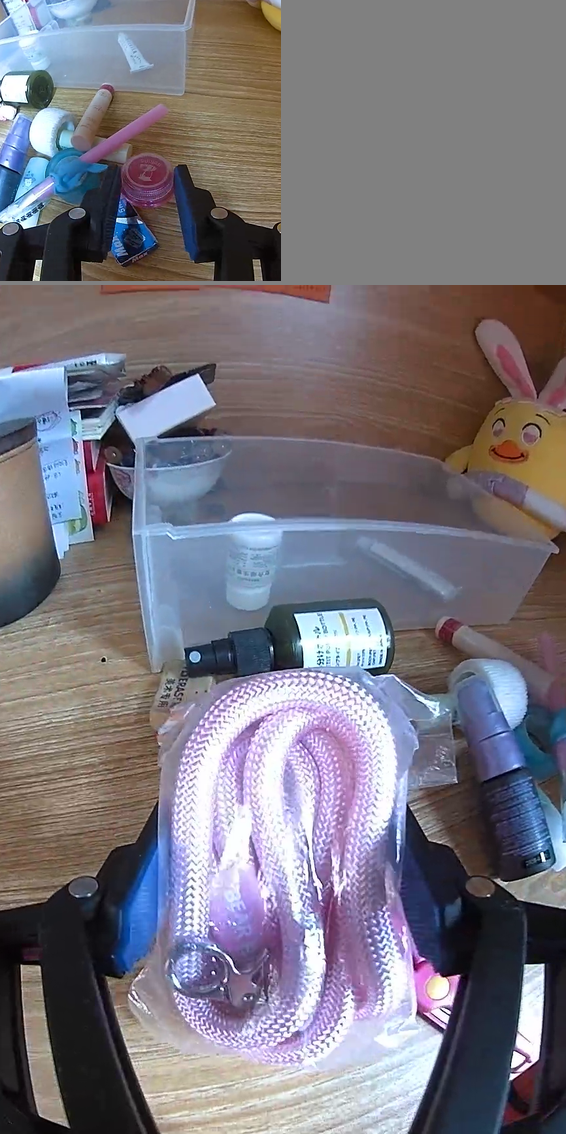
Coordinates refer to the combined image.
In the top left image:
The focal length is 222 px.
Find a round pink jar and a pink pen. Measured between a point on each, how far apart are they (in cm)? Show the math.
Round pink jar: at (148, 184), depth ≈ 11.9 cm
Pink pen: at (121, 138), depth ≈ 13.7 cm
Offset in the image plane ≈ 2.9 cm
Depth offset = 13.7 − 11.9 = 1.8 cm
Straight-line distance = √(offset in the image plane² + depth offset²) = √(2.9² + 1.8²) = 3.4 cm
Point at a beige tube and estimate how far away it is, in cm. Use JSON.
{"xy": [94, 116], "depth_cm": 17.1}
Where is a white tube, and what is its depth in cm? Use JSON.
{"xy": [134, 54], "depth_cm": 17.7}
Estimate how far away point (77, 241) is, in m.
0.066
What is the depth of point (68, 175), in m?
0.133
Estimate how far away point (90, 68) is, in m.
0.202
